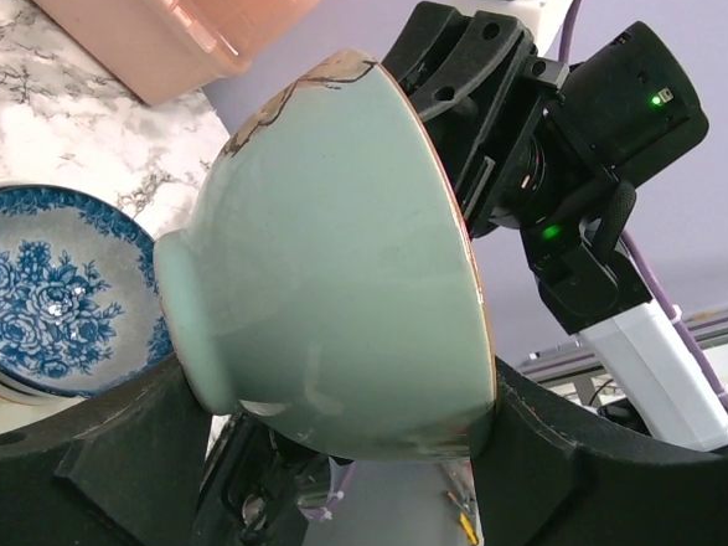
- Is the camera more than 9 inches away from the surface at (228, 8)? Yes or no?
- Yes
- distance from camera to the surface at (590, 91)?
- 10.0 inches
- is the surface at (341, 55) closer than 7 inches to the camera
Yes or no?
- Yes
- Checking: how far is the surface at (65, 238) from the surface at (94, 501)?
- 10.1 inches
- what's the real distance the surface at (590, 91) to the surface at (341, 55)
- 7.4 inches
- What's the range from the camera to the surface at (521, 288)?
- 27.6 inches
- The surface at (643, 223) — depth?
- 25.3 inches
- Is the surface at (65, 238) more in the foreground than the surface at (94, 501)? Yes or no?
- No
